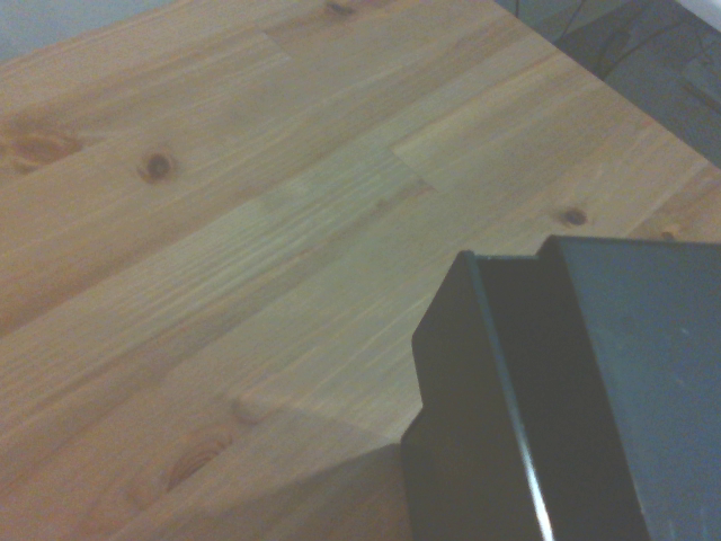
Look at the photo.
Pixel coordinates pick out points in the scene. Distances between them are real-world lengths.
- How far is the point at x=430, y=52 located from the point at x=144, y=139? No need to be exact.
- approximately 23cm
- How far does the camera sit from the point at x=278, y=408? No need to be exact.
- approximately 34cm
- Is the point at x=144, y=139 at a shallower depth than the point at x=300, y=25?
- yes
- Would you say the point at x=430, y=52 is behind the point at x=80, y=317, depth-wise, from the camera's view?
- yes
